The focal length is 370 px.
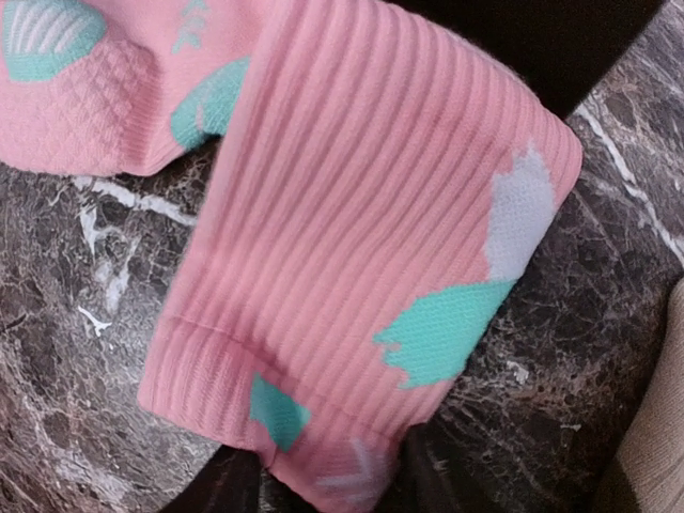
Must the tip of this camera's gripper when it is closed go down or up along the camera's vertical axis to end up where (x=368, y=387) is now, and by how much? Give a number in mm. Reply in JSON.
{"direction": "up", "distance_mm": 21}

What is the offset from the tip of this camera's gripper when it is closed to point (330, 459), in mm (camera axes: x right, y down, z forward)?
(-1, -2, -12)

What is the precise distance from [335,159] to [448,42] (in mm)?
38

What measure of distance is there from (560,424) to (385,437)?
0.059 m

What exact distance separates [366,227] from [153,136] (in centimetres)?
7.8

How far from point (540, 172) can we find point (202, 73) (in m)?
0.098

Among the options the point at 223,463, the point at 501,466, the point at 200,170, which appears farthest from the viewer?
the point at 200,170

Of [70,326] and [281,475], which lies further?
[70,326]

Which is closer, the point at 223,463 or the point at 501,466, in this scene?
the point at 223,463

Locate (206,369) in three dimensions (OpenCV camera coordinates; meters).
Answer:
(-0.028, 0.025, 0.076)

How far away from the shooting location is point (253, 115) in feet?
0.224

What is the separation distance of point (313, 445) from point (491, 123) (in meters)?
0.086

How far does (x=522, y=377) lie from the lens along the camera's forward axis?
0.315 feet

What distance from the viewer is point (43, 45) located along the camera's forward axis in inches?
3.42

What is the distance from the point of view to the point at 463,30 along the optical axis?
0.325 ft

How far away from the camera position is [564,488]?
8.7 centimetres

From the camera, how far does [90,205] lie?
119 millimetres

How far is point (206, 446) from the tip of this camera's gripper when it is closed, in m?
0.041

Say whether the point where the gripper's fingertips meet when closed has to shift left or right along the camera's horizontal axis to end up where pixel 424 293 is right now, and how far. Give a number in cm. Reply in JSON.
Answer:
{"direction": "right", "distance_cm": 2.1}

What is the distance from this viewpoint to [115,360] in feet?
0.354

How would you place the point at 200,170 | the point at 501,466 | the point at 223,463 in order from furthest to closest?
the point at 200,170, the point at 501,466, the point at 223,463

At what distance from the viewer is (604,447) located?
8.8cm

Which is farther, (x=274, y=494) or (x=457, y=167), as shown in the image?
(x=274, y=494)

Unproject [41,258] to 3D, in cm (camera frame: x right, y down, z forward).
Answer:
(-11.9, 0.0, 11.8)

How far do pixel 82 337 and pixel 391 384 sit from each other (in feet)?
0.356

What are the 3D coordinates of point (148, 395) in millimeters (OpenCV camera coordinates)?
(-44, 33, 76)

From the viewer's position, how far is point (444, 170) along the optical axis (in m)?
0.075
